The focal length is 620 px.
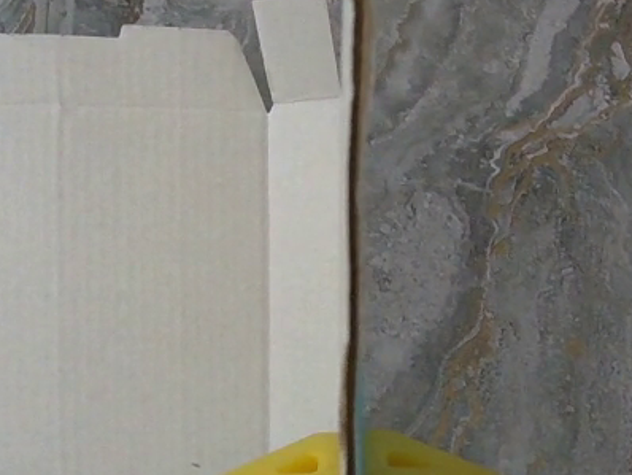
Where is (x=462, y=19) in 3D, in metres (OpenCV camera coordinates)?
(0.061, -0.090, 0.252)

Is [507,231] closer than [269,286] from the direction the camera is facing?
No

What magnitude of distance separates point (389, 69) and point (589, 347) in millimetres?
137

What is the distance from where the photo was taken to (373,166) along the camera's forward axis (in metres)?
0.242

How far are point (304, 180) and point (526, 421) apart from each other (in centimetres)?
12.8

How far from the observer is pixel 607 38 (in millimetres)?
259

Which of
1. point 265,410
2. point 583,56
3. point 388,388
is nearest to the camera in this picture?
point 265,410

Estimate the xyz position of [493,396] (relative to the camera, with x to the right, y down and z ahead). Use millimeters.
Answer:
(68, 61, 235)

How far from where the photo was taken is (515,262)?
0.243 metres

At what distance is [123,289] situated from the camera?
0.675 ft

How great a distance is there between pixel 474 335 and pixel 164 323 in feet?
0.378

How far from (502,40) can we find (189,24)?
127 mm

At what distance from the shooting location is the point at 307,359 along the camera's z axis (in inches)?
8.03

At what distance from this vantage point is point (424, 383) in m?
0.233

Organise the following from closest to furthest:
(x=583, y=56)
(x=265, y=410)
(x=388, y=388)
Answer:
(x=265, y=410)
(x=388, y=388)
(x=583, y=56)

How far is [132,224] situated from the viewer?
202mm

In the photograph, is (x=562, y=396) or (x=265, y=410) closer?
(x=265, y=410)

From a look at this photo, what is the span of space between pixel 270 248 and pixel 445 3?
0.130 m

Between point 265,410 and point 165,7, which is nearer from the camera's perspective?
point 265,410

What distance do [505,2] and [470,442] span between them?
17.9cm

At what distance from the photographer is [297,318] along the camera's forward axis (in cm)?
20.6

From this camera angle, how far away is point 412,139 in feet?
0.801

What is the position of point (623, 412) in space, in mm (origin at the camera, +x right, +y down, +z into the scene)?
(122, 69, 240)
